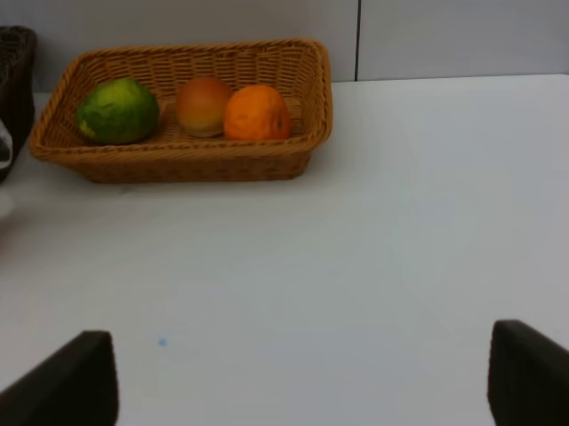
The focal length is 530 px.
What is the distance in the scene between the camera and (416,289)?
466mm

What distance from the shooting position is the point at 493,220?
1.705 feet

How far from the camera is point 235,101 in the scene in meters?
0.557

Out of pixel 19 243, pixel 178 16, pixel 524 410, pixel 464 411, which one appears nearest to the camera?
pixel 524 410

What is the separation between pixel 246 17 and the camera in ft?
2.109

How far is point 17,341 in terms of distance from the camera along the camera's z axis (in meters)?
0.448

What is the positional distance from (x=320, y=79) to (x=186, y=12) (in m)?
0.187

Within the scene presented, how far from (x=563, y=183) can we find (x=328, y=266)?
265 mm

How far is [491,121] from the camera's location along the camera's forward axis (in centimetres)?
63.3

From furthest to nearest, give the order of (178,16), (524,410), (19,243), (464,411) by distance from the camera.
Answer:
(178,16), (19,243), (464,411), (524,410)

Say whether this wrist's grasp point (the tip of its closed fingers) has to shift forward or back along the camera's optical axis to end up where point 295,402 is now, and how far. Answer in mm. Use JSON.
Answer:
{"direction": "forward", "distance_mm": 279}

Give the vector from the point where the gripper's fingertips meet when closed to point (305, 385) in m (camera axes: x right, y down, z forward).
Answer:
(0.013, 0.097, 0.288)

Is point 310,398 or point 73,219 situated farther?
point 73,219

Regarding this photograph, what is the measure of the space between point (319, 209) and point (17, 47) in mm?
391

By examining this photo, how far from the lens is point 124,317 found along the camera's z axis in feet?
1.508

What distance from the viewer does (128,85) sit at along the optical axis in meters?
0.579

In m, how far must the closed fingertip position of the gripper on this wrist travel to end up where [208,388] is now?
0.313

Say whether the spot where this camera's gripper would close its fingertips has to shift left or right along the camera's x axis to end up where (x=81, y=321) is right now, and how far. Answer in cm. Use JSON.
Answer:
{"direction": "left", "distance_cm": 17.6}

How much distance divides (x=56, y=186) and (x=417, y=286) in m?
0.391

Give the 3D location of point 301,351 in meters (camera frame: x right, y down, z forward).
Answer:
(0.015, 0.107, 0.428)

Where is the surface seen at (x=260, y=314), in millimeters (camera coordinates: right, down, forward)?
(-18, 83, 455)

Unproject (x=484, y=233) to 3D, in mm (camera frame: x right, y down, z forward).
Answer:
(191, 16, 508)

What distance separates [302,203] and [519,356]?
1.465 feet

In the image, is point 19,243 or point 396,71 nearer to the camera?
point 19,243

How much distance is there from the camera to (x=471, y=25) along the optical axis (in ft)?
2.120

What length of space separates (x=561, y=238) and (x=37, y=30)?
62.8 cm

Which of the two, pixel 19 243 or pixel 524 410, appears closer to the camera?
pixel 524 410
